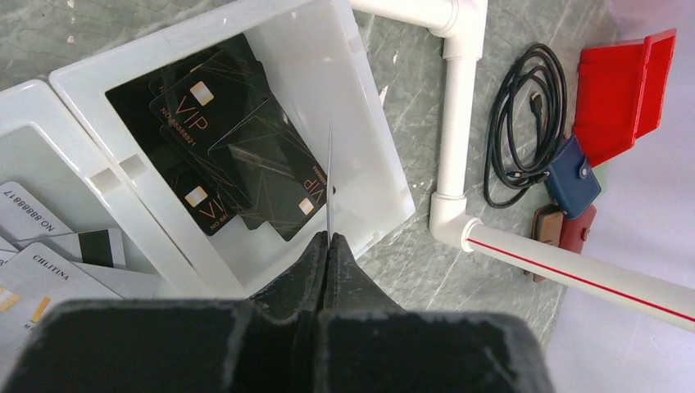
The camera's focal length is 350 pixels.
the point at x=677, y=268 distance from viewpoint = 0.617 metres
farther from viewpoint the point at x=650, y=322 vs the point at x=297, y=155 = the point at x=650, y=322
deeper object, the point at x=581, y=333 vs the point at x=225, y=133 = the point at x=581, y=333
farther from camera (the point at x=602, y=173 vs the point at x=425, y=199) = the point at x=602, y=173
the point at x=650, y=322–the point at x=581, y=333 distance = 0.112 metres
